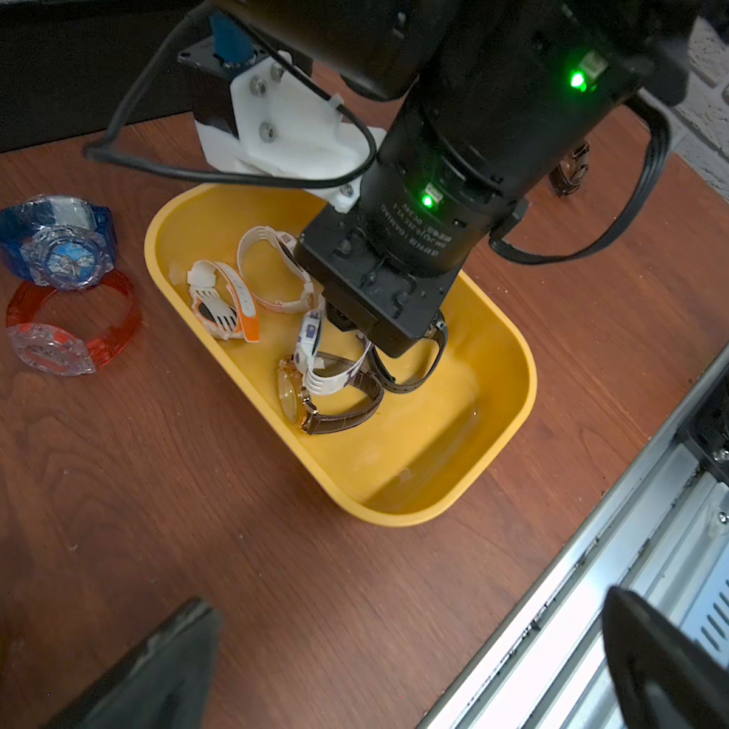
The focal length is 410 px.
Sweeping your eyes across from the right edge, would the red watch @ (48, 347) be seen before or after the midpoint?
After.

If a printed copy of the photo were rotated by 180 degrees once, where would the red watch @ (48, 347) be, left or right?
Right.

